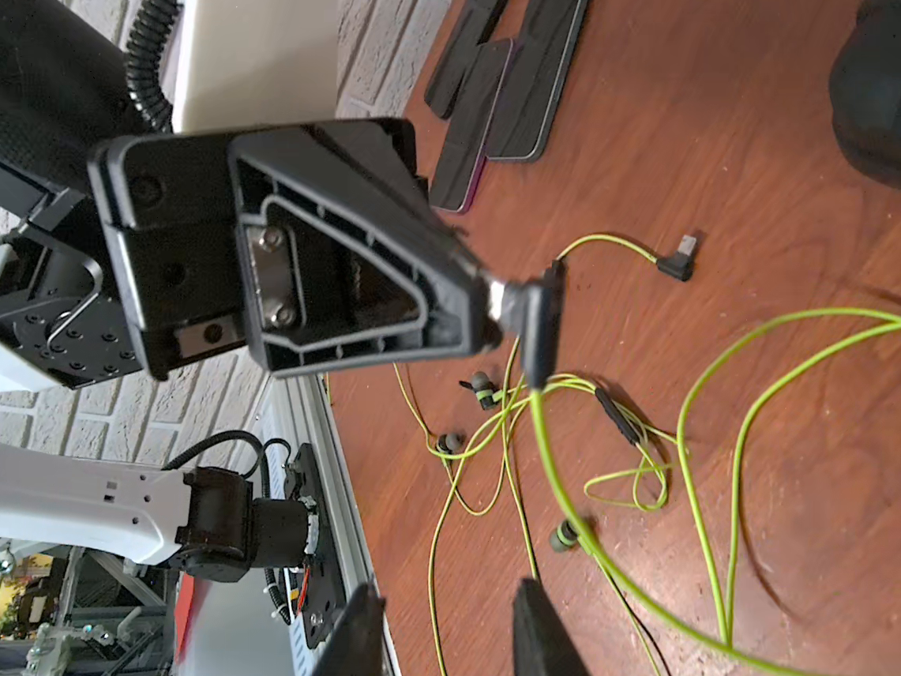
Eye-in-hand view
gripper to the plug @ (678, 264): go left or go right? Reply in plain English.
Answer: I'm going with right.
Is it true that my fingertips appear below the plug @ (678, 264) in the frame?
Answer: Yes.
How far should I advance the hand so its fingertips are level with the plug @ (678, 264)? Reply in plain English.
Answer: 190 mm more.
